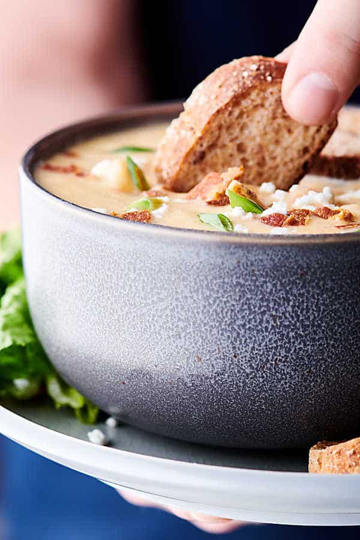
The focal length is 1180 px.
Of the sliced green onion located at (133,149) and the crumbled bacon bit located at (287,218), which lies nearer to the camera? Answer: That would be the crumbled bacon bit.
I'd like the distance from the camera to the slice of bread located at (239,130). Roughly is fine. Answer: Approximately 42 cm.
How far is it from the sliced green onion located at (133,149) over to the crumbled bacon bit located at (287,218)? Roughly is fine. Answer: That's roughly 11 cm.
